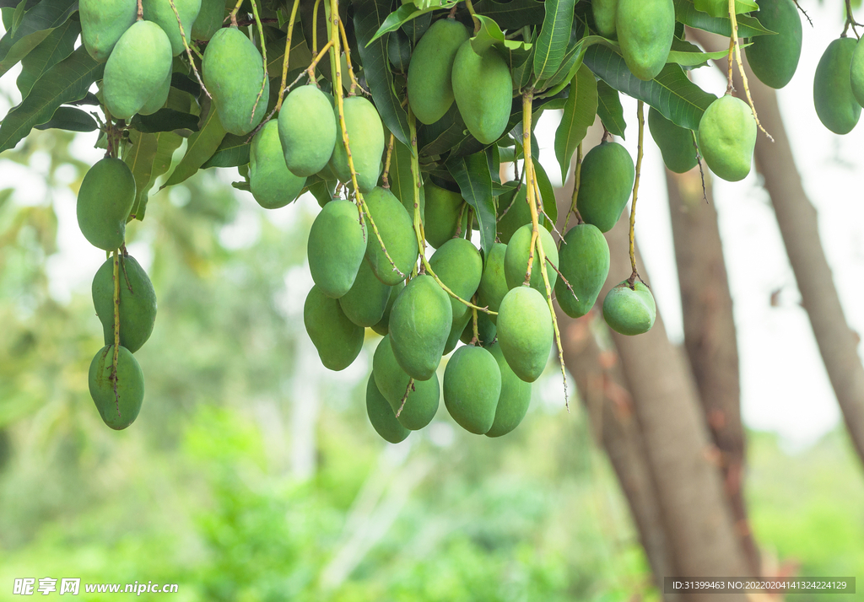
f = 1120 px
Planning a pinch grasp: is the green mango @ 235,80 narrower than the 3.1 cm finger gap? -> no
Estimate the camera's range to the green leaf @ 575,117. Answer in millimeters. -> 1168 mm
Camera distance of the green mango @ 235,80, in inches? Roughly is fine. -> 40 in
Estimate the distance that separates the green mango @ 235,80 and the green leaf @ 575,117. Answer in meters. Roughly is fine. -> 0.36 m
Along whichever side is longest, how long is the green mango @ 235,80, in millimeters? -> 99 mm
